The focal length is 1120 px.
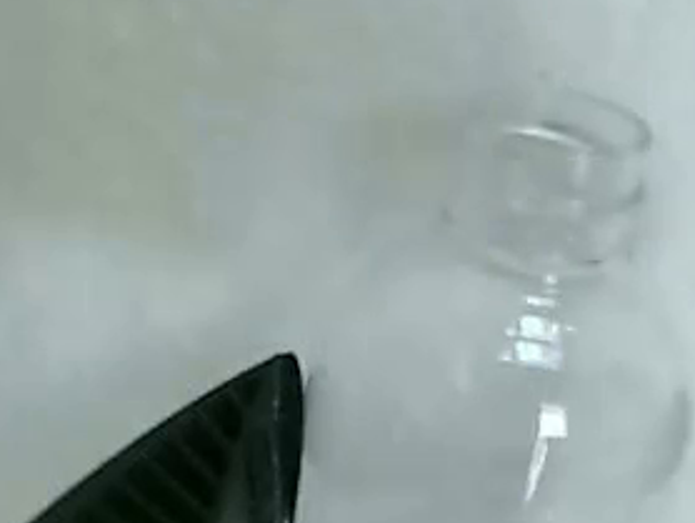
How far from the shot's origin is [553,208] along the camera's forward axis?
0.145 meters

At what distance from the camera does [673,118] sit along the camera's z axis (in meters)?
0.139

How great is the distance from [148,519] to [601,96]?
74mm

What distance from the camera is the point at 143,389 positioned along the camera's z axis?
0.522 feet

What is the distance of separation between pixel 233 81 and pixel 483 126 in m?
0.032

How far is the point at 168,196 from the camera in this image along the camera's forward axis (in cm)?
14.9

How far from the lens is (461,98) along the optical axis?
141 mm

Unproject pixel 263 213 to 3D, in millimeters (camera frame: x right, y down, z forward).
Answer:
(-11, -6, 149)

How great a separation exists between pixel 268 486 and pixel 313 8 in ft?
0.188

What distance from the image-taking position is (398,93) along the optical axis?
142 mm

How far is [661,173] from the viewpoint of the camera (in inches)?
5.61

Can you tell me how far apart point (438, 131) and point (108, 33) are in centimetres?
4.3

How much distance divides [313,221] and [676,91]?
49 millimetres

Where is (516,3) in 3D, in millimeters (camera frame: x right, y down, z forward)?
(20, -31, 135)

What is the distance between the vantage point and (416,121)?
0.469 feet

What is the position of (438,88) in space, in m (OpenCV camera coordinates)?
(0.011, -0.022, 0.141)

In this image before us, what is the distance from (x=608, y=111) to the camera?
140 mm
